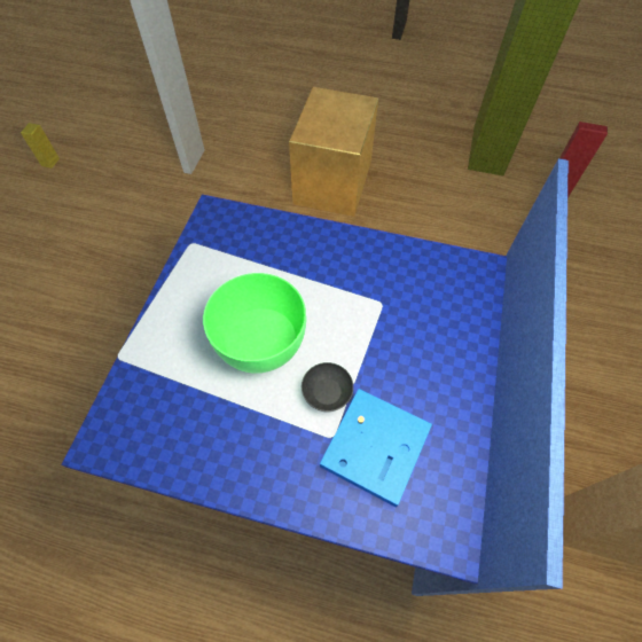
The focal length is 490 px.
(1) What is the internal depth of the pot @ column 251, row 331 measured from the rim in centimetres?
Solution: 12 cm.
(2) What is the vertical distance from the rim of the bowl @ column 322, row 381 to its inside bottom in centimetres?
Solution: 3 cm.
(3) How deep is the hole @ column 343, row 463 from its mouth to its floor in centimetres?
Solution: 2 cm.
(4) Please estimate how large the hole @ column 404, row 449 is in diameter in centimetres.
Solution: 2 cm.
